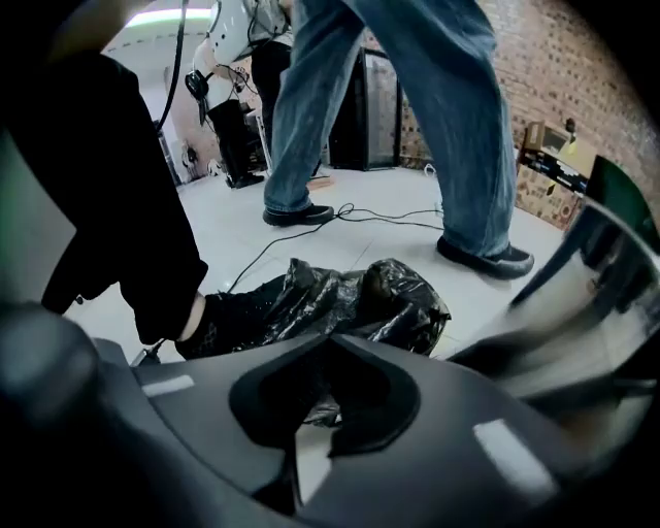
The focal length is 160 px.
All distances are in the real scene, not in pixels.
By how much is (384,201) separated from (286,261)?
568mm

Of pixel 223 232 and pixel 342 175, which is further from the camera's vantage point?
pixel 342 175

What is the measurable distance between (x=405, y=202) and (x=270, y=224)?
65.0 cm

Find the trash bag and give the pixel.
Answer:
[330,294]

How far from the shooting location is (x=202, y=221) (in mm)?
844

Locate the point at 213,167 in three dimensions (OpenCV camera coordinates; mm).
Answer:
(-3051, -2394, 3130)

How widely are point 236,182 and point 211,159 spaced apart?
142.91 inches

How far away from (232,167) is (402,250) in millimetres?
1767

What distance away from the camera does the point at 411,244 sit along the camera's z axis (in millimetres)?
467

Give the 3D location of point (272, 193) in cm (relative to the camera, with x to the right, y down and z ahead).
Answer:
(-23.0, -26.0, 56.5)

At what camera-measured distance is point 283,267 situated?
1.450 feet

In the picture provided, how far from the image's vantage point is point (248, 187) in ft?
4.33

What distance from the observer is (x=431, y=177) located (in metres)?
1.07

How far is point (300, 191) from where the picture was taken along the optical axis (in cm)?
55.5

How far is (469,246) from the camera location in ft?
1.19

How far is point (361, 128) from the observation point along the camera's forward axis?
106.5 cm

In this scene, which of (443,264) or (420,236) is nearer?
(443,264)

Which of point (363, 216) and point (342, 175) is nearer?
point (363, 216)
